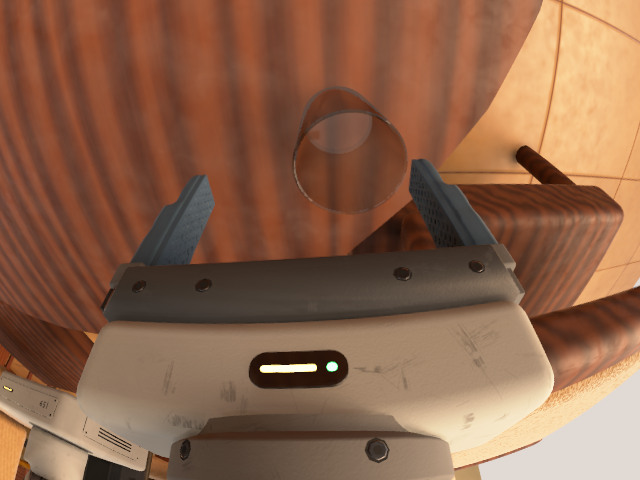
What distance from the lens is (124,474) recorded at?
0.473 meters

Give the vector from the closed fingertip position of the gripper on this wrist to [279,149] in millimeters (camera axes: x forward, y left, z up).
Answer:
(114, 32, 53)

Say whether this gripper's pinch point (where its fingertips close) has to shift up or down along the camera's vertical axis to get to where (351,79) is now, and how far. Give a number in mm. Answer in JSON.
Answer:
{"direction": "up", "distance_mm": 106}

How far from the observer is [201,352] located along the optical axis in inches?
2.25

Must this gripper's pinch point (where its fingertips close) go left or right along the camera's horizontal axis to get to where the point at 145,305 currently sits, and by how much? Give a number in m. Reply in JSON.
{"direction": "left", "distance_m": 0.039}

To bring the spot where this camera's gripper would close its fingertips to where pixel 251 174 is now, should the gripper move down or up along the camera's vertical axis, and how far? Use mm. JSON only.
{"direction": "up", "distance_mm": 33}

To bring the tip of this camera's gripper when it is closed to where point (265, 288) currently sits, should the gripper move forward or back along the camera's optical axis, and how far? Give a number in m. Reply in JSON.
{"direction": "back", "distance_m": 0.089}

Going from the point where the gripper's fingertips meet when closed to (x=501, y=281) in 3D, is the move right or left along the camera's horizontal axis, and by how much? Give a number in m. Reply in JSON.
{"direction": "right", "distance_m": 0.052}

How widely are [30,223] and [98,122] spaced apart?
0.782 feet

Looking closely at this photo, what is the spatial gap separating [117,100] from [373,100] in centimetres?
24.6

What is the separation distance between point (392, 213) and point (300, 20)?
216 mm

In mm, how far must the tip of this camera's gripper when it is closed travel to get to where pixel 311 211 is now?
160

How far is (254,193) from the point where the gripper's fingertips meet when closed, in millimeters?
157

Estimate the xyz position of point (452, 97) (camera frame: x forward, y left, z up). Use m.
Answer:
(0.243, -0.124, 0.133)

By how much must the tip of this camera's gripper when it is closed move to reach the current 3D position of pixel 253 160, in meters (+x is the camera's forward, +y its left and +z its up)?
(0.120, 0.058, 0.044)

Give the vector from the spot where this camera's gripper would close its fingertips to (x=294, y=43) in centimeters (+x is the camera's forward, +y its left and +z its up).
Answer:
(5.3, 1.5, 13.0)

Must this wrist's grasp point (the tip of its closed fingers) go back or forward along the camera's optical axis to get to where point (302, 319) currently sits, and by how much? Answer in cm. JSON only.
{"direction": "back", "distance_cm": 9.5}

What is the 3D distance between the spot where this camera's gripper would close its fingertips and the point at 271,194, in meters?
0.152

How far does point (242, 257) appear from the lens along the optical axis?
1.177ft

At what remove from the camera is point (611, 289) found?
137.3 cm
